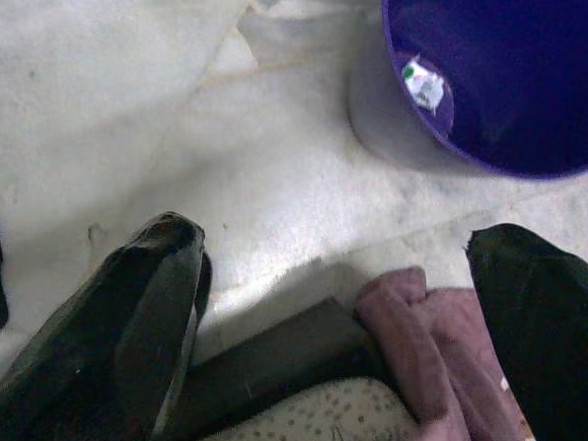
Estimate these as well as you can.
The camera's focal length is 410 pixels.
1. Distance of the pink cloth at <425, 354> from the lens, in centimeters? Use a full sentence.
The camera is separated from the pink cloth at <425, 354> by 37.6 cm.
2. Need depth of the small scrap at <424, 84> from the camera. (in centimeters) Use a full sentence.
The distance from the camera to the small scrap at <424, 84> is 57.1 cm.
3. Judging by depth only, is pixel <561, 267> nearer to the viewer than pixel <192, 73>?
Yes.
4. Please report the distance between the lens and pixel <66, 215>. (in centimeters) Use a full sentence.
The range from the camera to pixel <66, 215> is 57.8 cm.
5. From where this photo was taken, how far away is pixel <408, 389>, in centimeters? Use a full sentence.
Pixel <408, 389> is at a depth of 36.1 cm.
